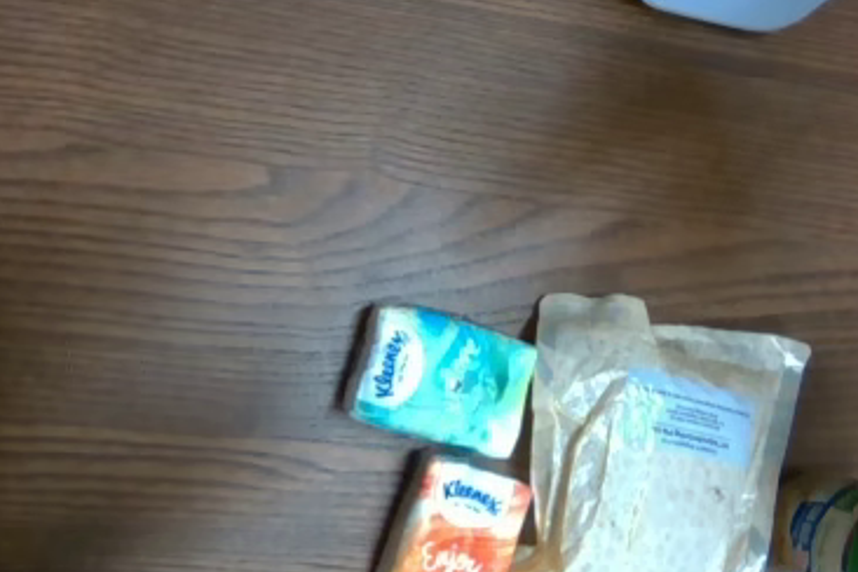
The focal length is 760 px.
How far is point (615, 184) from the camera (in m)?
0.376
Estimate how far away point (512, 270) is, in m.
0.364
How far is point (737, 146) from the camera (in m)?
0.390
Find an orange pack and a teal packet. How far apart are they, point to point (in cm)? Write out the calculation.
Orange pack: pixel (446, 561), depth ≈ 33.1 cm
Teal packet: pixel (441, 376), depth ≈ 32.7 cm
Difference across the image ≈ 8.1 cm
Depth difference = 33.1 − 32.7 = 0.4 cm
Straight-line distance = √(difference across the image² + depth difference²) = √(8.1² + 0.4²) = 8.1 cm
